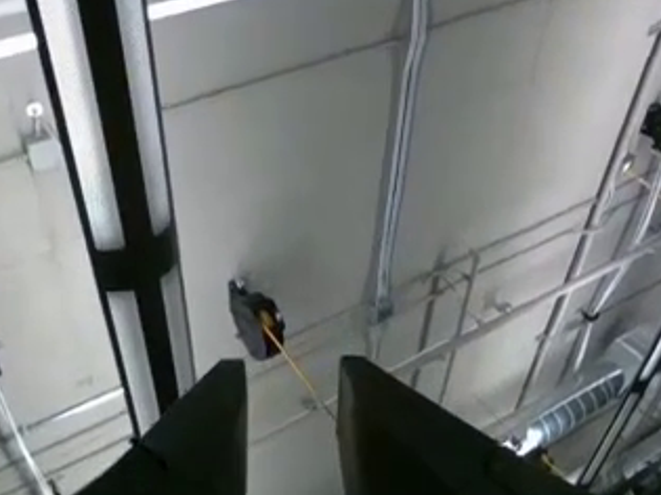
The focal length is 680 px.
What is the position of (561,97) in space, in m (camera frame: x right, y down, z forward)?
(1.010, -0.669, 3.247)

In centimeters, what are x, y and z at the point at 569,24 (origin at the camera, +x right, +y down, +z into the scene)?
(95.7, -91.2, 298.0)

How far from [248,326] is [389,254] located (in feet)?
2.527

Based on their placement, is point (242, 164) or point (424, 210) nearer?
point (242, 164)

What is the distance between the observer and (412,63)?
2.620 meters

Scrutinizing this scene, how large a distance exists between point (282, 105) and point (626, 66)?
5.912 feet

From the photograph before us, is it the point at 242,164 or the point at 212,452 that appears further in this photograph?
the point at 242,164

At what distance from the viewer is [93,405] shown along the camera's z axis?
8.980 ft

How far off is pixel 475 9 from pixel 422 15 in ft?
0.849

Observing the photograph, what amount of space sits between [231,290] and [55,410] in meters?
0.889

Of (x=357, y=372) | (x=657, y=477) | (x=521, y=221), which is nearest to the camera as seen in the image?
(x=357, y=372)

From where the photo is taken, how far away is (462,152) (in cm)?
310.8

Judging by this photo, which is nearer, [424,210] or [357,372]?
[357,372]

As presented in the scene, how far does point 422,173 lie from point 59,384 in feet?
5.836

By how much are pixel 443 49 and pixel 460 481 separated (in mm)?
2761

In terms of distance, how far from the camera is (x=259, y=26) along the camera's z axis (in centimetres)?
219.9

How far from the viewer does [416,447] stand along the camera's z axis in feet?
0.247

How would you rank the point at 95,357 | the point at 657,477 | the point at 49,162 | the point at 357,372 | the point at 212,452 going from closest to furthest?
1. the point at 212,452
2. the point at 357,372
3. the point at 49,162
4. the point at 95,357
5. the point at 657,477

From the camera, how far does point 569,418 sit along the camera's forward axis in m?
5.213

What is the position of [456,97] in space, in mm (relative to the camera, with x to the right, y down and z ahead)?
(493, -607, 2883)

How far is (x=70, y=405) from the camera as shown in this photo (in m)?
2.683

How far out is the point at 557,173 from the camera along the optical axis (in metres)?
3.594

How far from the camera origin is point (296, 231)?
284.7cm
